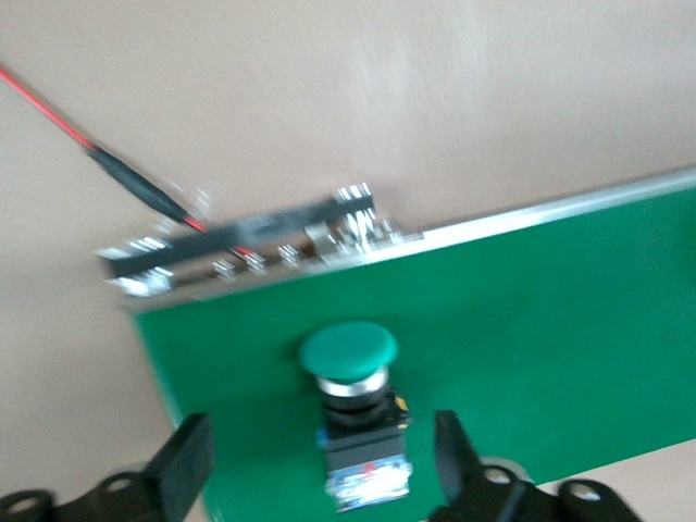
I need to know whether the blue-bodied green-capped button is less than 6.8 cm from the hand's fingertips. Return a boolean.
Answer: True
